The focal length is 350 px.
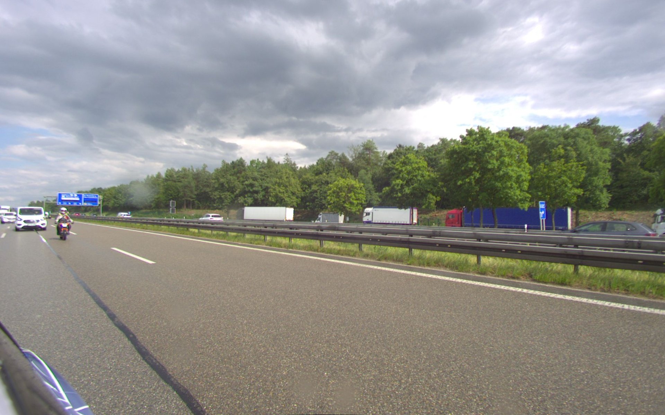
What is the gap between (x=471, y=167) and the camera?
113 ft

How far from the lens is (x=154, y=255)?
11.9 m

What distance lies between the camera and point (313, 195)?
79388 millimetres

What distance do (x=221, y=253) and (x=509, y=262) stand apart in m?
9.11

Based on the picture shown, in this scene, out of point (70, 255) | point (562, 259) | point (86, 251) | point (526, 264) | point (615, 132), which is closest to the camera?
point (562, 259)

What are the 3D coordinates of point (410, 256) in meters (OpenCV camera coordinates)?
(2.29, 1.34, 9.48)

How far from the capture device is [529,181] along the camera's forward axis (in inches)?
1425

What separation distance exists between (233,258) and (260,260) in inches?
40.2

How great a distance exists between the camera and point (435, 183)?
135 ft

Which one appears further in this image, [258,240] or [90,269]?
[258,240]

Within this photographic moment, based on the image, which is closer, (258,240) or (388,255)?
(388,255)

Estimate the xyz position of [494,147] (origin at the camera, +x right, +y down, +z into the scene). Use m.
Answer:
(16.50, -5.65, 34.04)

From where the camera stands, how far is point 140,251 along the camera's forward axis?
13429mm

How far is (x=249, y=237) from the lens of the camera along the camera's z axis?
57.8ft

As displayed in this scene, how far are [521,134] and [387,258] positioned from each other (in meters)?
83.5

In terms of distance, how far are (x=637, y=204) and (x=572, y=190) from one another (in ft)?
121

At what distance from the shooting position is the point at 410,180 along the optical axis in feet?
136

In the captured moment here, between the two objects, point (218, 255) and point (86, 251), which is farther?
point (86, 251)

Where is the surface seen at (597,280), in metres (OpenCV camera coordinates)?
(4.96, 1.33, 6.33)

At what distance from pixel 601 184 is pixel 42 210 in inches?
2559

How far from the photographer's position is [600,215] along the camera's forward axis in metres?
55.4

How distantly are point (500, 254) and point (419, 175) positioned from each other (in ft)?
116

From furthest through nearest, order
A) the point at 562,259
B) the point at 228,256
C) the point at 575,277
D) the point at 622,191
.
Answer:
the point at 622,191, the point at 228,256, the point at 562,259, the point at 575,277
